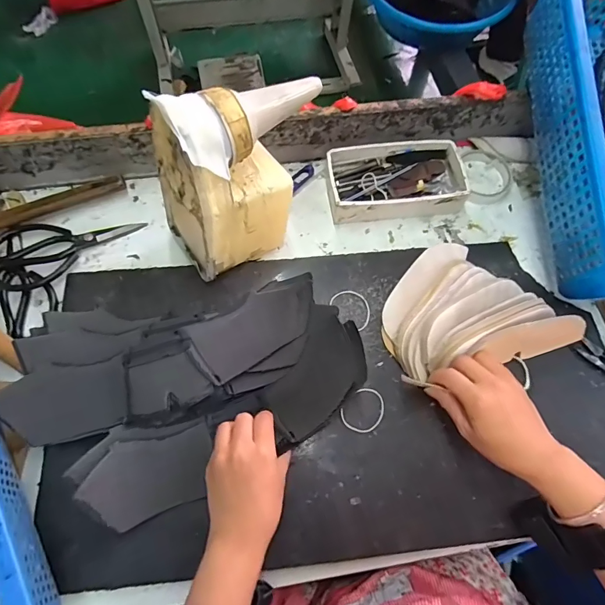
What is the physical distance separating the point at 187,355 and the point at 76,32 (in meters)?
2.13

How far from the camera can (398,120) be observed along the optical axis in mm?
560

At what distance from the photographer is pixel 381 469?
426 mm

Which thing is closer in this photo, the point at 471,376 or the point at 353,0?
the point at 471,376

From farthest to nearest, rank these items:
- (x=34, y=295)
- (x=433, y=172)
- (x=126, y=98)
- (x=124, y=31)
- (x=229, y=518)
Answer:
(x=124, y=31), (x=126, y=98), (x=433, y=172), (x=34, y=295), (x=229, y=518)

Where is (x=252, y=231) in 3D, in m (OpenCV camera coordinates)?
(-0.060, -0.084, 0.471)

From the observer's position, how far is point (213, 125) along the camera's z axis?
0.36 metres

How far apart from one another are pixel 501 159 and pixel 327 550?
0.58 meters

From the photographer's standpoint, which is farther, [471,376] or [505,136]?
[505,136]

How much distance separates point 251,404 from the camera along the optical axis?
43.3 centimetres

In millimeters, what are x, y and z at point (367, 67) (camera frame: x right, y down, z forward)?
(290, -1051, 1765)

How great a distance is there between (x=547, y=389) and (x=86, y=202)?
0.65m

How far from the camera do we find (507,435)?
36.2cm

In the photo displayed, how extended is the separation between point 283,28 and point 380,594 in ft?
6.74

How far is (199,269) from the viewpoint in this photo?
501mm

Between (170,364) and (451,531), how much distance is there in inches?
13.12

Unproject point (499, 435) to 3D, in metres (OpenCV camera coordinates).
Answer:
(0.182, 0.122, 0.364)

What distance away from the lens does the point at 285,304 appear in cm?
47.0

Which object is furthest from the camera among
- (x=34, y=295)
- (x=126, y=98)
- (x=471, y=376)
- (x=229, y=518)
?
(x=126, y=98)

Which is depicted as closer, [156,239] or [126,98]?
[156,239]

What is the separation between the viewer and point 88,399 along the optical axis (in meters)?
0.40

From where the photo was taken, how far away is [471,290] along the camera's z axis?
0.47 meters

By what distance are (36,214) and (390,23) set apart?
4.649 ft
